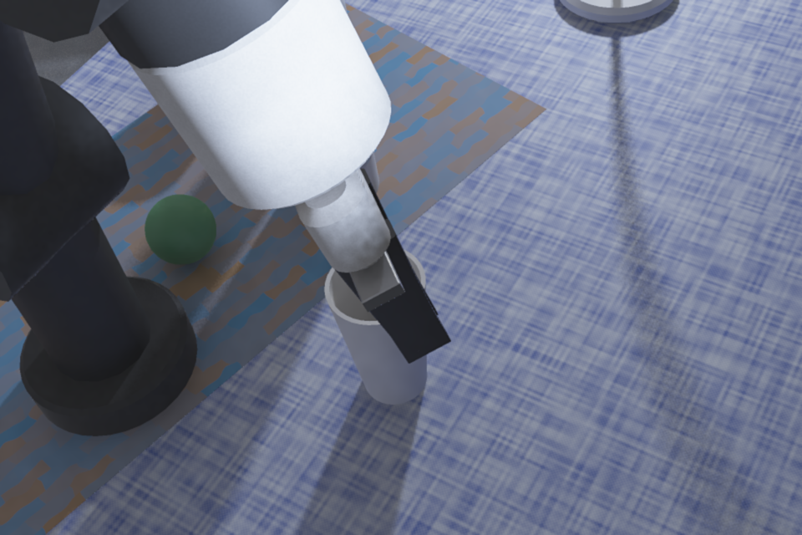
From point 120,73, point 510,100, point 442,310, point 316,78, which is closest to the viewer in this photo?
point 316,78

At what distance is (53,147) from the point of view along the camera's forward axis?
1.958 feet

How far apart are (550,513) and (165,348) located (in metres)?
0.296

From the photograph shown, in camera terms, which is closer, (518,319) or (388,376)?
(388,376)

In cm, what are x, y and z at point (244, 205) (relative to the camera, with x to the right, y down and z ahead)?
(-5.6, -2.2, 37.0)

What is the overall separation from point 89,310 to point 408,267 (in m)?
0.346

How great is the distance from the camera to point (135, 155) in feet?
3.068

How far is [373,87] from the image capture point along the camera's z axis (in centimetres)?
36.3

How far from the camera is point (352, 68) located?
0.350 metres

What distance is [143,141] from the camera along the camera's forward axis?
0.946 meters

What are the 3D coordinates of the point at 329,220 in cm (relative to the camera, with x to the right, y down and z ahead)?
(-2.5, -1.6, 35.8)

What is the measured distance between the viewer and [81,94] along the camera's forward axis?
1.001 m

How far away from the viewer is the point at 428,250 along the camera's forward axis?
0.823 meters

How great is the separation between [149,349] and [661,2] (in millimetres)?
567

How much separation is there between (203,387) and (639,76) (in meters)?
0.472

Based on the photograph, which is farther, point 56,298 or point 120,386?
point 120,386

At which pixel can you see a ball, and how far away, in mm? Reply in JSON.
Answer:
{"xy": [180, 229], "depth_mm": 802}

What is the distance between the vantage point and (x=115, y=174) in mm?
639
